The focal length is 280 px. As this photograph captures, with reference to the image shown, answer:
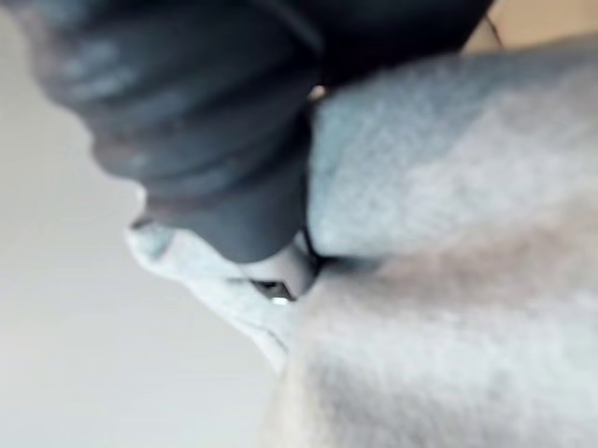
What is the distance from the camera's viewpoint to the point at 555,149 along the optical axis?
0.063 meters

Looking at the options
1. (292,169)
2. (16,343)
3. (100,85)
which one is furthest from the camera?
(16,343)

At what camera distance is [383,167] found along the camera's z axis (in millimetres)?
80

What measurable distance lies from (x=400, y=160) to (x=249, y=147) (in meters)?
0.042

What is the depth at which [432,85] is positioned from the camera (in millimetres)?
72

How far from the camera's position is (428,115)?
74 millimetres

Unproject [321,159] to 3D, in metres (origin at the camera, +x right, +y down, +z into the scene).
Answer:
(0.009, -0.023, 0.086)

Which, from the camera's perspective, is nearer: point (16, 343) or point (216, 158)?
point (216, 158)

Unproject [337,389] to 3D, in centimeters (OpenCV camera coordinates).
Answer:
(1.3, 4.3, 7.8)

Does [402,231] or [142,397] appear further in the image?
[142,397]

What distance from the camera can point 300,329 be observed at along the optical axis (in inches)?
3.46

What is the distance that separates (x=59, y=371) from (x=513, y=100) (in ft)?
2.249

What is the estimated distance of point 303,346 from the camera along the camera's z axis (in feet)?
0.273

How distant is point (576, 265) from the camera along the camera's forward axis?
6.2 cm

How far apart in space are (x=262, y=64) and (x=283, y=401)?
90 millimetres

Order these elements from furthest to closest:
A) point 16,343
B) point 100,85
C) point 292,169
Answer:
point 16,343 → point 292,169 → point 100,85

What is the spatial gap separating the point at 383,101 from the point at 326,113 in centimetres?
1.6

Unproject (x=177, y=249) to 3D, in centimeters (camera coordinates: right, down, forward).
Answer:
(-3.6, 0.5, 8.8)

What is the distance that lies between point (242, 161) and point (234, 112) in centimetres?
1.1

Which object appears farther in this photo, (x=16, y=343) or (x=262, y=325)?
(x=16, y=343)

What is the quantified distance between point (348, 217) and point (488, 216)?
3.7cm

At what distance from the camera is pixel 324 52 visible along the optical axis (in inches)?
3.03

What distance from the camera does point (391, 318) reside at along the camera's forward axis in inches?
3.16
